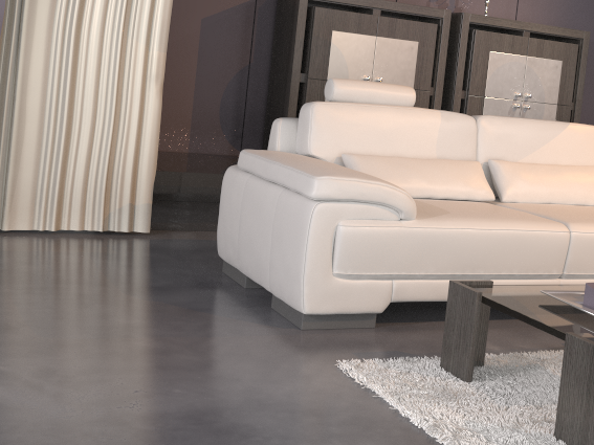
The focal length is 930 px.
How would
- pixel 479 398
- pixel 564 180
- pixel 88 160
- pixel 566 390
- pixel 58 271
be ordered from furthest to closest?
1. pixel 88 160
2. pixel 564 180
3. pixel 58 271
4. pixel 479 398
5. pixel 566 390

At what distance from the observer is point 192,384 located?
2.57 m

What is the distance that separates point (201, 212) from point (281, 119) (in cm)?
111

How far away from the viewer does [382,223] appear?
10.4 feet

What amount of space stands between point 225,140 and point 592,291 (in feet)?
11.7

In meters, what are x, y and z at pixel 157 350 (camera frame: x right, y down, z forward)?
(-0.41, 0.37, 2.84)

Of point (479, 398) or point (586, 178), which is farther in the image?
point (586, 178)

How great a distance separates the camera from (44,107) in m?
4.30

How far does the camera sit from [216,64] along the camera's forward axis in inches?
227

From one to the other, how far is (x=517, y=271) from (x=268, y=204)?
3.13ft

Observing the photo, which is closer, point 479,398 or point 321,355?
point 479,398

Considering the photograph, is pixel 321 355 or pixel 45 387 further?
pixel 321 355

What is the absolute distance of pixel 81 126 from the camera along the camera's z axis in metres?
4.38

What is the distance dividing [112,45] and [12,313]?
5.56 ft

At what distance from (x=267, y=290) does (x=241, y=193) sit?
45 centimetres

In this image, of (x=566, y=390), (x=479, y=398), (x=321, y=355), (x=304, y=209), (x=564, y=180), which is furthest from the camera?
(x=564, y=180)

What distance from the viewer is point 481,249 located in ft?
11.0

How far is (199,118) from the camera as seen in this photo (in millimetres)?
5781

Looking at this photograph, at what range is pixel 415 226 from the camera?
10.6ft

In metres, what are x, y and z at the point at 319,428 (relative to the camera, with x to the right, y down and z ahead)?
(0.06, 0.50, 2.34)

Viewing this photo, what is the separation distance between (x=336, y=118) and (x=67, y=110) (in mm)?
1327

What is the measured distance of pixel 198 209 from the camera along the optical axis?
15.8 ft

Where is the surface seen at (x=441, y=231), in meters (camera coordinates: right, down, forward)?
(0.51, 0.03, 3.27)
